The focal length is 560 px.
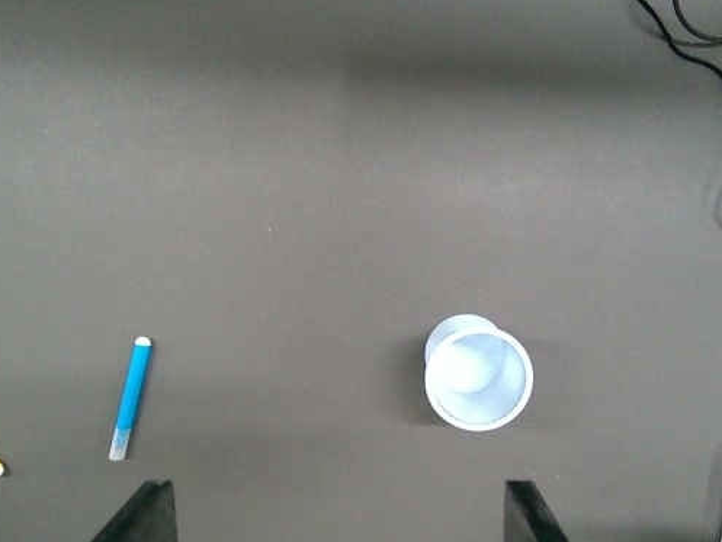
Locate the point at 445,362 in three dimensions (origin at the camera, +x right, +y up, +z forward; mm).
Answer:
(83, -90, 547)

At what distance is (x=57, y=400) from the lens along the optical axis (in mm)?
582

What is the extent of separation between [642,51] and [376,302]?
0.349 m

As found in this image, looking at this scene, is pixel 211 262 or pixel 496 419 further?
pixel 211 262

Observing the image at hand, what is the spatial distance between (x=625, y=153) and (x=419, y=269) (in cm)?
22.8

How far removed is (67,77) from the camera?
561 millimetres

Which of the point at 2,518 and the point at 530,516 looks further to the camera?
the point at 2,518

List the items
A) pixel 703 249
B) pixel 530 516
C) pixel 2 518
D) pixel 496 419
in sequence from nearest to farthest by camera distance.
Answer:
pixel 530 516, pixel 496 419, pixel 703 249, pixel 2 518

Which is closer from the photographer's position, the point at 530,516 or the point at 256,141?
the point at 530,516

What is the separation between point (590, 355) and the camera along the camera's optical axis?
55.8 cm

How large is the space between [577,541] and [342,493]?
25.3 cm

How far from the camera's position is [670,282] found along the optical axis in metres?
0.551

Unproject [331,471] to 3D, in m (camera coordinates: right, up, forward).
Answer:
(-0.030, -0.209, 0.575)

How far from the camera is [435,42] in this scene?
0.547 metres

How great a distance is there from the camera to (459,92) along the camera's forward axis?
548 millimetres

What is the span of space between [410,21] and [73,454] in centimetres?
55.9

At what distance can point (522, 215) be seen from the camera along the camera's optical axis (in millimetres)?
553

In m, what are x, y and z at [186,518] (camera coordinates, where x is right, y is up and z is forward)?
(-0.186, -0.264, 0.585)

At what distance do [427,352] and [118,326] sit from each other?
0.316 metres

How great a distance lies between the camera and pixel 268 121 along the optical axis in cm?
55.7

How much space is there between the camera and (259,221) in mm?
563

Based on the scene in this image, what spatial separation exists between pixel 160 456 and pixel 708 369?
570 millimetres

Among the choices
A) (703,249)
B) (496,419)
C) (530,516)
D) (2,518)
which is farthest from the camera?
(2,518)
